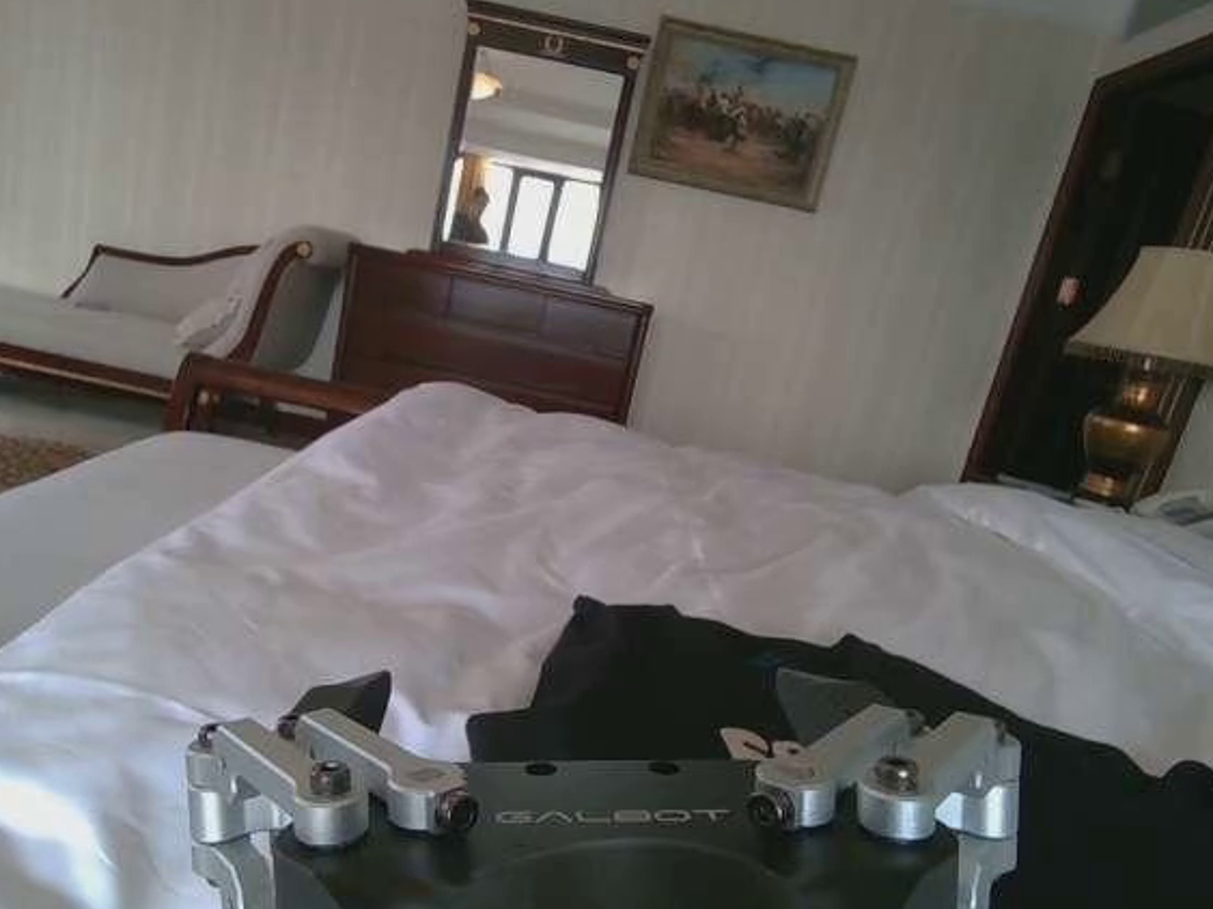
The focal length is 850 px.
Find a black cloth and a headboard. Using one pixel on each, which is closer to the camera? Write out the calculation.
Black cloth: pixel (1108, 907), depth ≈ 46.9 cm
Headboard: pixel (548, 343), depth ≈ 319.9 cm
Depths: 46.9 < 319.9
Closer: black cloth
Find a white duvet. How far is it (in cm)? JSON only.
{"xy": [429, 546], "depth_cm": 78.5}
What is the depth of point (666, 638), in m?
0.672
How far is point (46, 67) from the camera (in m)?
3.439
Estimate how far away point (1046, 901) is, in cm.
46.3
